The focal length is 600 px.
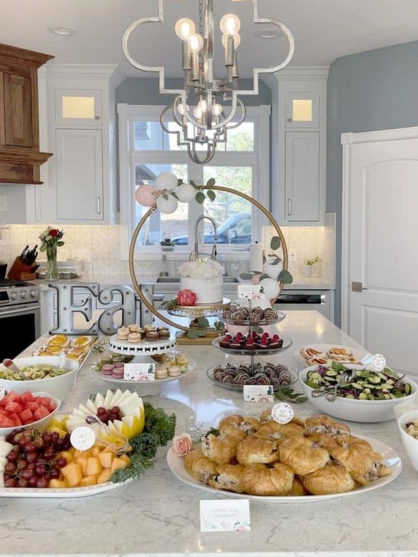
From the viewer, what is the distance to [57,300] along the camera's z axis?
4.53 m

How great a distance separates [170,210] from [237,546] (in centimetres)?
154

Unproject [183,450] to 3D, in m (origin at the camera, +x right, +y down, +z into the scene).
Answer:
(-0.06, 0.39, 1.34)

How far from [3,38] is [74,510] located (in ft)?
12.6

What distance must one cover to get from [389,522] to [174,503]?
1.39 ft

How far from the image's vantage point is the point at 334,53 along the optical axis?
4.51 metres

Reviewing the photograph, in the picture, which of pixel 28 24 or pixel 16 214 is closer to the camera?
pixel 28 24

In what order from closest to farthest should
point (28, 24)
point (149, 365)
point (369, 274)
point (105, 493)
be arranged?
1. point (105, 493)
2. point (149, 365)
3. point (28, 24)
4. point (369, 274)

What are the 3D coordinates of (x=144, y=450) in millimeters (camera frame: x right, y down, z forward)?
(-141, 378, 1310)

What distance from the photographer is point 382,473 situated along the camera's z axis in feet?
4.19

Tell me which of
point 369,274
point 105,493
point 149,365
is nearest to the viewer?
point 105,493

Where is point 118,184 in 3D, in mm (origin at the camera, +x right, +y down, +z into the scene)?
(-815, -845, 5425)

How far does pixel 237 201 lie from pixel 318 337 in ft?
9.01

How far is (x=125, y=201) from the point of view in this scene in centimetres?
539

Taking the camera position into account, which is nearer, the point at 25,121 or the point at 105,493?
the point at 105,493

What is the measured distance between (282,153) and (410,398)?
3.58 meters

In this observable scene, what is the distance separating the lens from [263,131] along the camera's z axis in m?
5.42

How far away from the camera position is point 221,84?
6.83ft

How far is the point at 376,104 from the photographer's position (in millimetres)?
4403

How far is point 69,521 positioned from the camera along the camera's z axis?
115 centimetres

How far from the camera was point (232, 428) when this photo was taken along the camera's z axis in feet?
4.38

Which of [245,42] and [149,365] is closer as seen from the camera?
[149,365]

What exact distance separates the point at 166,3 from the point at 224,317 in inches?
86.1
